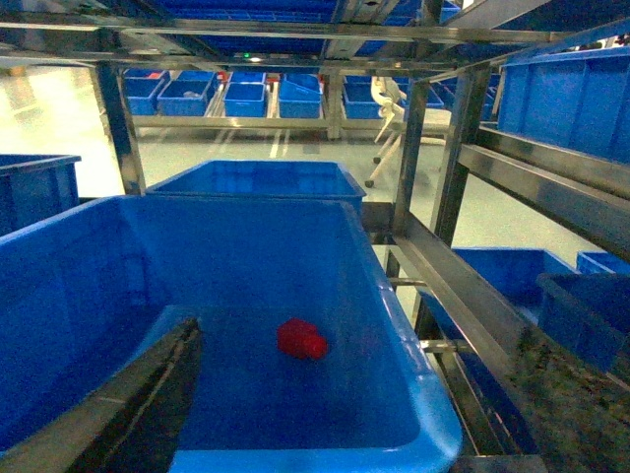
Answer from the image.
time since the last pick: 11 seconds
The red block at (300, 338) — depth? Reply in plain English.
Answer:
18.2 inches.
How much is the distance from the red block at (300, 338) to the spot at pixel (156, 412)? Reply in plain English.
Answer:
They're about 15.4 inches apart.
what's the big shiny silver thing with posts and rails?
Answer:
a metal rack
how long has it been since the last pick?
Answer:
11 seconds
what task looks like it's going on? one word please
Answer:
picking
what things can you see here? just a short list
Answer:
blue bins, metal frame, small red object, white robot arm
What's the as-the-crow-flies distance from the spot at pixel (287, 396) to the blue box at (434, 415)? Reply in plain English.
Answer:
Looks like 10.9 inches.
